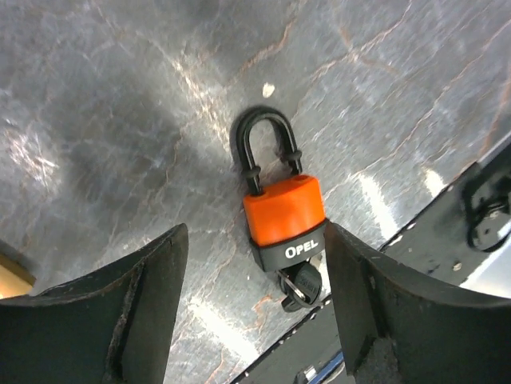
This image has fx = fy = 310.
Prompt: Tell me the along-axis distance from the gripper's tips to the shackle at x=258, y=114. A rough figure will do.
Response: roughly 5 cm

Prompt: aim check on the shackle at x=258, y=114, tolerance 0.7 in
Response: nope

